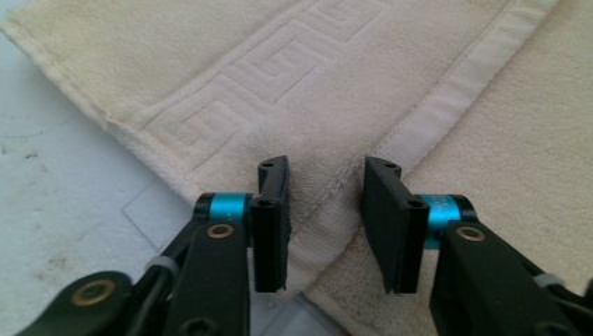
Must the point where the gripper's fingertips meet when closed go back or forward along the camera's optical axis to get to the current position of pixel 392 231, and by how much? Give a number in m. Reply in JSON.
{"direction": "back", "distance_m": 0.038}

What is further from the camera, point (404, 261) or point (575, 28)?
point (575, 28)

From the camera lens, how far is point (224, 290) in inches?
2.08

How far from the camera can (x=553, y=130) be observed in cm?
12.3

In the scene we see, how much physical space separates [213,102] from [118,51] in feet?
0.219

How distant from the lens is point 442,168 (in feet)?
0.334

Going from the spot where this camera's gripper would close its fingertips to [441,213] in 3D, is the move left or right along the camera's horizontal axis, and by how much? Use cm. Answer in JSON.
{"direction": "right", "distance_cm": 2.6}

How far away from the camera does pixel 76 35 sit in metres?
0.158

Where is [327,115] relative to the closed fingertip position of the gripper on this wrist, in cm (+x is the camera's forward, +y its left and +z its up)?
(0.5, -0.2, 2.7)

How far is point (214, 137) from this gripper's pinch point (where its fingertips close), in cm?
4.4

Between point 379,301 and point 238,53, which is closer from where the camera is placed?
point 379,301

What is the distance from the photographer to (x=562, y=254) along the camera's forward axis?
100mm

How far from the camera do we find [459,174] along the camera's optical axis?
0.100 metres

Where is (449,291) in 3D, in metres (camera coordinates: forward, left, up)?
(0.067, -0.034, -0.028)

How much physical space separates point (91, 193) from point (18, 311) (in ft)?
0.143

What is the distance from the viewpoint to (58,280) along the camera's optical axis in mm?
105

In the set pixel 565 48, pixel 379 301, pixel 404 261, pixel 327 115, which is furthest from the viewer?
pixel 565 48

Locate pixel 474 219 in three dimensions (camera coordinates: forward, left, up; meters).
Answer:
(0.076, -0.046, -0.013)

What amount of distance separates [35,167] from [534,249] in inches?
7.66

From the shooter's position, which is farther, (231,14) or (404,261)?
(231,14)

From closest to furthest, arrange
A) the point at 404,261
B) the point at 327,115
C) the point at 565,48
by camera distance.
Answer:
the point at 404,261, the point at 327,115, the point at 565,48

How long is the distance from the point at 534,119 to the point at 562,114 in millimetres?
12

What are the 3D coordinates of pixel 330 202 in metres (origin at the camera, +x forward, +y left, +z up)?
(0.096, -0.011, -0.011)

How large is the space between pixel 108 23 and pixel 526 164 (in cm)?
21.0

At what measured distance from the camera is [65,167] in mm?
126

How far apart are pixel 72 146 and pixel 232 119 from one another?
0.075 meters

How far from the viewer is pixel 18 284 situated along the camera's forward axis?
0.344 feet
